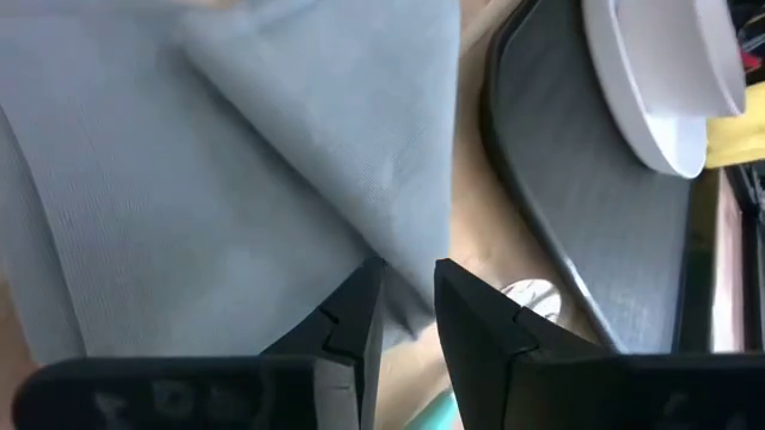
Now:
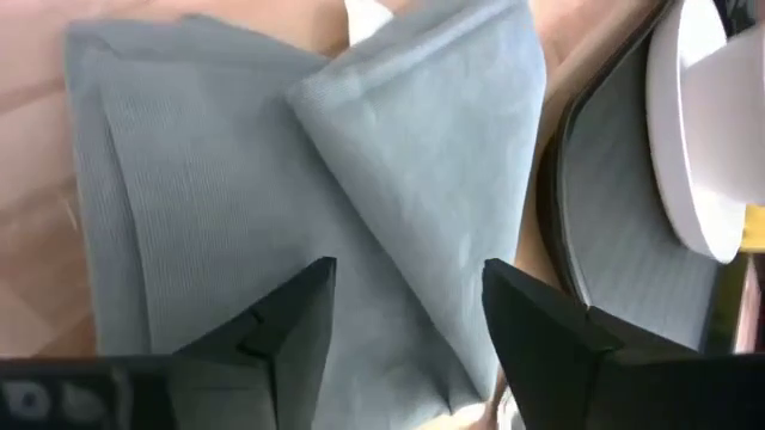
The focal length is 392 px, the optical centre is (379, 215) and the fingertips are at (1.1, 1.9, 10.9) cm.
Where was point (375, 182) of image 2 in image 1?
[282, 115]
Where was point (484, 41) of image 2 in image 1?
out of view
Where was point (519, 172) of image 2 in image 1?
[443, 98]
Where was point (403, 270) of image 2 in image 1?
[334, 202]
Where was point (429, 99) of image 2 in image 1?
[329, 30]
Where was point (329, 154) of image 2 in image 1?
[232, 93]
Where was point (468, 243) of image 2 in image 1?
[390, 165]
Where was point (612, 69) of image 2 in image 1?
[536, 1]
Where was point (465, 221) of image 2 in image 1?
[385, 145]
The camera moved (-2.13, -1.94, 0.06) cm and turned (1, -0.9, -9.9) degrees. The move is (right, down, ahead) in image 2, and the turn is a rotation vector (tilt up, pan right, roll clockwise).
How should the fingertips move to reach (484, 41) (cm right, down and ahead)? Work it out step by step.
Match in image 1: out of view, so can't triangulate
Estimated depth ≈ 14.8 cm
Right of the camera = (x − centre x) × depth ÷ focal length = (484 − 379) × 14.8 ÷ 392 = 4.0 cm
Down from the camera = (y − centre y) × depth ÷ focal length = (41 − 215) × 14.8 ÷ 392 = -6.6 cm
From the fingertips = (right, down, depth) − fingertips = (4.0, -6.6, 14.8) − (1.1, 1.9, 10.9) = (2.9, -8.5, 3.9) cm
Would closing now pinch that exact spot? no
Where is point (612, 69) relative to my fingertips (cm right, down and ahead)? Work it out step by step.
Match in image 1: (536, 1)
Lens distortion: small
Without the rotation = (536, 1) rotated by (-1, 0.9, 9.9) degrees = (576, 39)
Parallax in x = 576 − 612 = -36 px
Pixels from centre = 576 − 379 = 197 px
Depth = (focal length × move right − pixels from centre × move ahead) ÷ parallax = (392 × (-2.13) − 197 × 0.06) ÷ (-36) = (-834.96 − 11.82) ÷ (-36) = -846.78 ÷ (-36) = 23.5 cm
Right of the camera ≈ 14.2 cm
Down from the camera ≈ -8.8 cm
From the fingertips = (right, down, depth) − fingertips = (14.2, -8.8, 23.5) − (1.1, 1.9, 10.9) = (13.1, -10.7, 12.6) cm
Would closing now pinch that exact spot? no
